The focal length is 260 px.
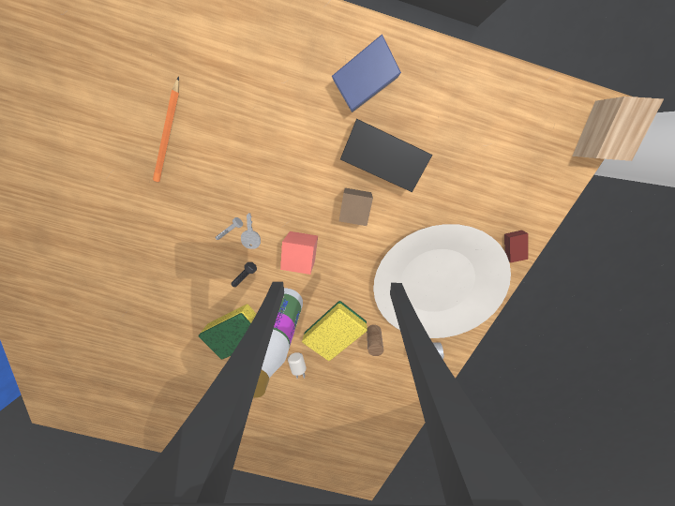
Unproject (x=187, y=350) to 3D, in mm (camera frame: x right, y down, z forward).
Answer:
(-274, 179, 466)

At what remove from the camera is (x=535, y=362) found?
1438 millimetres

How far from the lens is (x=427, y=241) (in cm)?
33.7

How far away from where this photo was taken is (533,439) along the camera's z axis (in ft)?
5.602

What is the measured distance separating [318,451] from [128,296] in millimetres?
498

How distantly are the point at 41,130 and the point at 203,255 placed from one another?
0.242 m

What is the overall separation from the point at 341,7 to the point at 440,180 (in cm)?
20.7

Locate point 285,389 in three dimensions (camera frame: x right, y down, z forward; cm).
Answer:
(-10.0, 26.2, 49.1)

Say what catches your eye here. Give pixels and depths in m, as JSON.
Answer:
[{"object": "bottle", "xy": [279, 338], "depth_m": 0.306}, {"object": "cube", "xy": [298, 252], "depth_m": 0.325}, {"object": "plate", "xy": [445, 278], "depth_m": 0.367}, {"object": "bolt", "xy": [234, 224], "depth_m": 0.343}, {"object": "block", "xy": [355, 206], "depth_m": 0.301}]

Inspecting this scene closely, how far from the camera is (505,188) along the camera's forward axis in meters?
0.315

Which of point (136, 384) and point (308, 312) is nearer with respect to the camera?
point (308, 312)

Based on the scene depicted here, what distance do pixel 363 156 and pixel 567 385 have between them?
1.994 m

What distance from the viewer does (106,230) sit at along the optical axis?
376 mm

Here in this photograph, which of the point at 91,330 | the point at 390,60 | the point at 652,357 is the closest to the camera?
the point at 390,60

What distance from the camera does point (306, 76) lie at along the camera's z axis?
28.1 centimetres

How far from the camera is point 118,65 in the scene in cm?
28.8

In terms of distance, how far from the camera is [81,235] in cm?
38.2

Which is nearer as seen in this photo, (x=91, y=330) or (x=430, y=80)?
(x=430, y=80)
